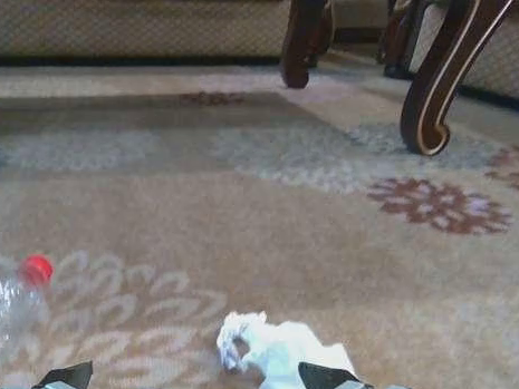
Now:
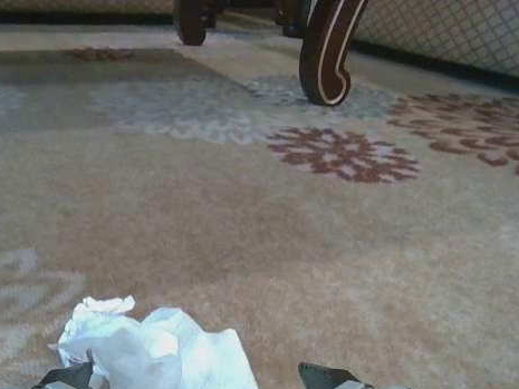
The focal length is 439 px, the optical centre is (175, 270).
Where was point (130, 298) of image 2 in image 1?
[262, 313]
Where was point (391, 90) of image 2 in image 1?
[493, 140]
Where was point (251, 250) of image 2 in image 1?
[353, 286]
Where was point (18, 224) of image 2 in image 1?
[171, 252]
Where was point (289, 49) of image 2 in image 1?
[390, 92]
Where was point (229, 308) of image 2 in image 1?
[336, 329]
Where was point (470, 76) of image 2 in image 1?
out of view
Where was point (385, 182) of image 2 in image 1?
[476, 234]
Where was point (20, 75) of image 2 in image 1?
[149, 119]
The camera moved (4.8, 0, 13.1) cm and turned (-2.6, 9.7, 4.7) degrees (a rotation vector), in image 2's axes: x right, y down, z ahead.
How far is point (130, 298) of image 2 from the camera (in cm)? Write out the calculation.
Match in image 1: (262, 313)
Lens distortion: small
Without the rotation = (262, 313) rotated by (2.6, -9.7, -4.7) degrees = (189, 288)
Parallax in x = 189 - 130 = 59 px
Pixels from centre = 189 - 175 = 14 px
Depth = (focal length * move right - pixels from centre * move ahead) / parallax = (439 * 4.8 - 14 * 13.1) / 59 = (2107.2 - 183.4) / 59 = 1923.8 / 59 = 32.6 cm
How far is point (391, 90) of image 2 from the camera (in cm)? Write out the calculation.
Match in image 1: (493, 140)
Lens distortion: small
Without the rotation = (493, 140) rotated by (2.6, -9.7, -4.7) degrees = (384, 111)
Parallax in y = 111 - 90 = 21 px
Pixels from centre = 111 - 270 = -159 px
Depth = (focal length * move down - pixels from centre * move ahead) / parallax = (439 * 0 - (-159) * 13.1) / 21 = (0 - (-2082.9)) / 21 = 2082.9 / 21 = 99.2 cm
